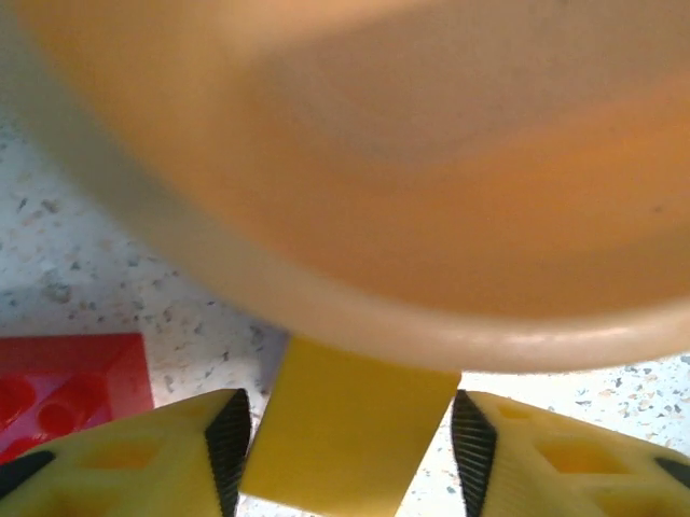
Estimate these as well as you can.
Pixel (307,357) has a depth from the camera of 73 mm.
Pixel (374,137) has a depth from the camera of 90 mm.
In this image, the depth of pixel (350,424) is roughly 77 mm.
